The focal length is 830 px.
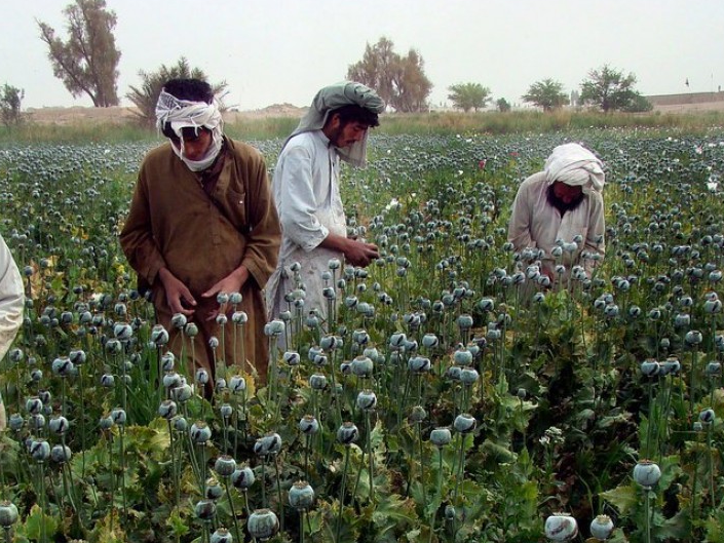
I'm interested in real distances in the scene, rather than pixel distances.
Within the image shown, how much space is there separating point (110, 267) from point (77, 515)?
3.90 meters

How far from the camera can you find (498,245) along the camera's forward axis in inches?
255

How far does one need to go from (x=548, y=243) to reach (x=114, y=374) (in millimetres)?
2583

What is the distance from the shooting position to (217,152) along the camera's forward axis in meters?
3.68

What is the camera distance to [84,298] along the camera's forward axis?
554 cm

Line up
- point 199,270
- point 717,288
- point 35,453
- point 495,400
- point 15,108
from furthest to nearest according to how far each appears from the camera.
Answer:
1. point 15,108
2. point 717,288
3. point 199,270
4. point 495,400
5. point 35,453

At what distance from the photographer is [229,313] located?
388 cm

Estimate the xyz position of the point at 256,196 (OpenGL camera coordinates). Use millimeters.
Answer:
(-495, 350, -3868)

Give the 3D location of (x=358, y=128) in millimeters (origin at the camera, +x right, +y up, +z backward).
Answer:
(-16, 734, -4262)

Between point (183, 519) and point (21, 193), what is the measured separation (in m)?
8.19

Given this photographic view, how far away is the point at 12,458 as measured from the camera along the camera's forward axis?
2.79m

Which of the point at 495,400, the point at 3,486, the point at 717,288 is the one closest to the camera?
the point at 3,486

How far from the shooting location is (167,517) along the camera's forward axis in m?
2.35

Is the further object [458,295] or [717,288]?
[717,288]

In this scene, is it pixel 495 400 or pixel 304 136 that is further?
pixel 304 136

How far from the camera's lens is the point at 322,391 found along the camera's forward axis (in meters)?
2.95

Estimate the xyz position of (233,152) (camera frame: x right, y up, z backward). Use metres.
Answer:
(-0.59, 0.55, -3.79)

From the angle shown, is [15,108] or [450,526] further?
[15,108]

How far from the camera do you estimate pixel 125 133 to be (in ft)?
76.7

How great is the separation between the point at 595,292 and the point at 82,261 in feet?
11.6

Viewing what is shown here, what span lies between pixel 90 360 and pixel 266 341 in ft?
2.87

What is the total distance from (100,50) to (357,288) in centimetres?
4674

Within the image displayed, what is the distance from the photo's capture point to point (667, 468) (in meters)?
2.55
